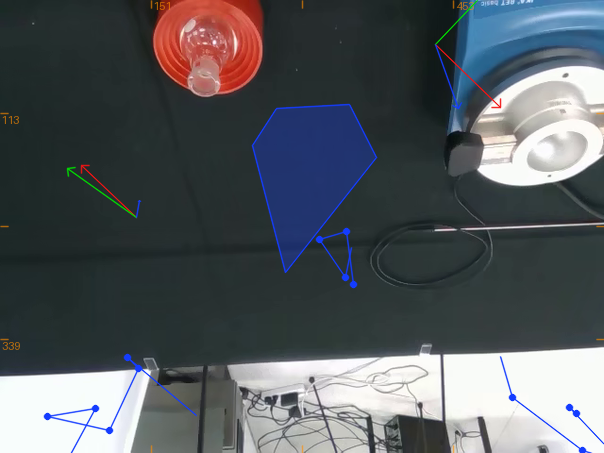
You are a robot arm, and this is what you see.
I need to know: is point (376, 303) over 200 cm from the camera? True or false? false
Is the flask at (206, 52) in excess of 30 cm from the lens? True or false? true
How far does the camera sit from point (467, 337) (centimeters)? Its depth is about 101 cm.
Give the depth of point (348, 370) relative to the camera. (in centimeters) About 260 cm.
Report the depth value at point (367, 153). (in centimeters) Looks like 67 cm.
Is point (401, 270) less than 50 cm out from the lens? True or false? false
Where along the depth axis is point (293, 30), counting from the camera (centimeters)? 55 cm or so.
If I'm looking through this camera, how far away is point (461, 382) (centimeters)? Maybe 268 cm.
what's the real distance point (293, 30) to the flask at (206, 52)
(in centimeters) About 10 cm, straight-line.
